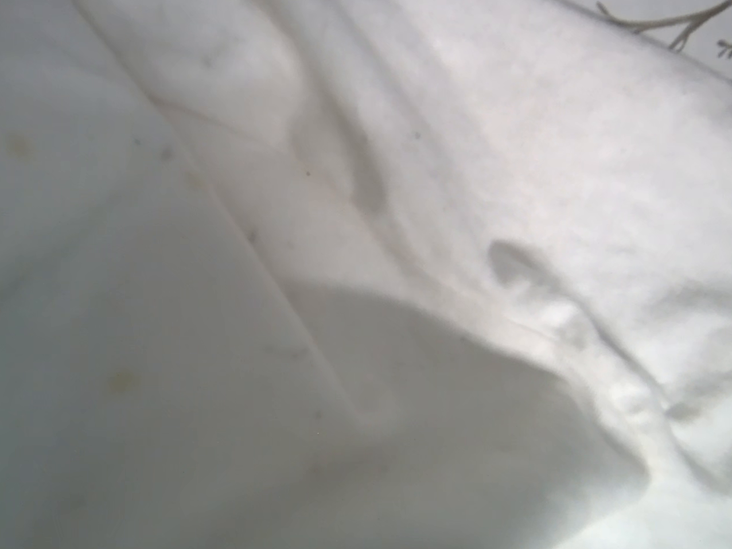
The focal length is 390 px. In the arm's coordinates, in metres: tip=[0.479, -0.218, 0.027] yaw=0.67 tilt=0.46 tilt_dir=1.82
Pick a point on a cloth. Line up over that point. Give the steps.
Cloth: pixel (358, 209)
Going straight down, the gripper lands at: (338, 506)
Gap right in the picture ~ 0.006 m
Gap up in the picture ~ 0.070 m
Picture right, in the arm's axes = (cos(yaw), sin(yaw)) = (cos(0.67), sin(0.67)) = (0.784, 0.621)
Picture up, in the arm's axes = (-sin(yaw), cos(yaw)) = (-0.621, 0.784)
Move = gap right * picture right + gap up * picture up = 0.006 * (0.784, 0.621) + 0.070 * (-0.621, 0.784) = (-0.039, 0.059) m
Goal = tip + move = (0.479, -0.218) + (-0.039, 0.059) = (0.440, -0.159) m
Length of the move = sqrt((-0.039)**2 + 0.059**2) = 0.071 m
Already lined up (within 0.02 m)? 0.071 >= 0.02, so no
